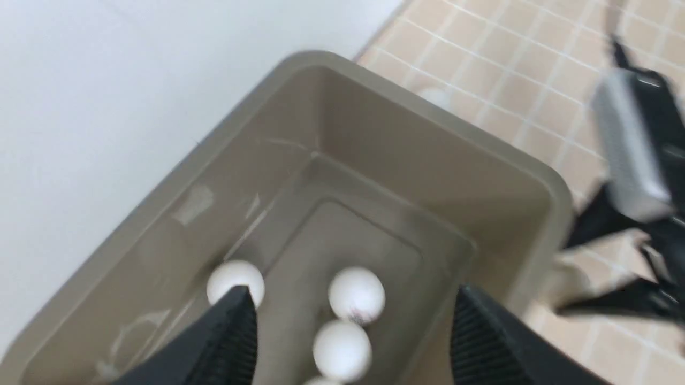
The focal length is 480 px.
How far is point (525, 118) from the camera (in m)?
0.451
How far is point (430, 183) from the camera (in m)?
0.379
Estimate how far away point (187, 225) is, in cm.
31.7
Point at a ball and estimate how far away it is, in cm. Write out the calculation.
Location: (236, 273)
Edges: (207, 281), (264, 285)
Size in pixels = √((264 − 207)² + (285 − 281)²) = 57 px
Actual size ≈ 4.0 cm
Depth = focal length × actual size / size in pixels = 480 × 4.0 / 57 = 33.7 cm
